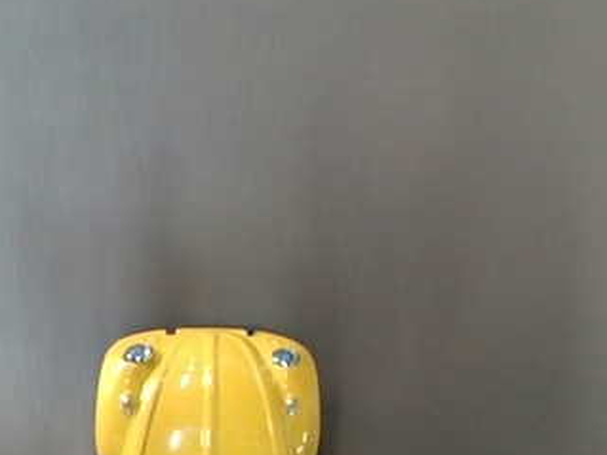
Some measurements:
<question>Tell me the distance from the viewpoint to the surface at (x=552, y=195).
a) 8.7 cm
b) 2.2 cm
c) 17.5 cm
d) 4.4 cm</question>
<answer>c)</answer>
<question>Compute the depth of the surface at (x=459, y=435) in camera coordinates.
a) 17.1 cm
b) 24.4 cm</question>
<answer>a)</answer>
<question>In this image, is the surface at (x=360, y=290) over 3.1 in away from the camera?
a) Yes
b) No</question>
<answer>a)</answer>
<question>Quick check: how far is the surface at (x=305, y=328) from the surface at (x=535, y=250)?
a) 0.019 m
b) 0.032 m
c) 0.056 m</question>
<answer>c)</answer>
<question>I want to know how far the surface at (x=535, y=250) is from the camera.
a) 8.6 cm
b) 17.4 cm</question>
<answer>b)</answer>
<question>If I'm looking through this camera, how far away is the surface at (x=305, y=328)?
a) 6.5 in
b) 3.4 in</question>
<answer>a)</answer>
